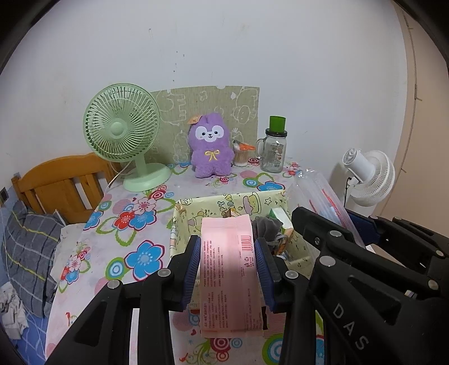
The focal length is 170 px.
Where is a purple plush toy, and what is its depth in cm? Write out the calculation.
Pixel: (212, 155)
Endpoints: (191, 148), (229, 143)
Size in the image = sqrt((229 - 191)**2 + (148 - 143)**2) = 38 px
True size ~ 12.1 cm
Distance = focal length * true size / size in the image = 170 * 12.1 / 38 = 54.1 cm
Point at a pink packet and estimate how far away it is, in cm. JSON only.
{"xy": [229, 298], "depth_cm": 9.3}
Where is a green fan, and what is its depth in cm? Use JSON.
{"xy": [122, 116], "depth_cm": 32.3}
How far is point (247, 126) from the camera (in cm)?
61.0
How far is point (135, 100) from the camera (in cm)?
32.0
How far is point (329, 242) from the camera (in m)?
0.070
